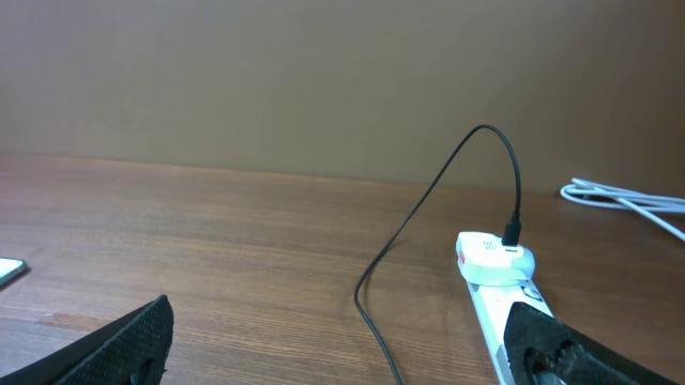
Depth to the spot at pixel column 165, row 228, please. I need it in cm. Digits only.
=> 46.9
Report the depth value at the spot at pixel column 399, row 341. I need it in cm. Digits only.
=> 31.1
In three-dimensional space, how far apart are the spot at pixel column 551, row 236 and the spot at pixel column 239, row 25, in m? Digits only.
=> 0.564
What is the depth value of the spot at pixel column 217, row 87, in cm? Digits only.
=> 59.7
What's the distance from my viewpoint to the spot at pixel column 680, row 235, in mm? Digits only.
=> 473
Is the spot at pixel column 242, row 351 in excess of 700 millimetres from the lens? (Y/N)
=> N.
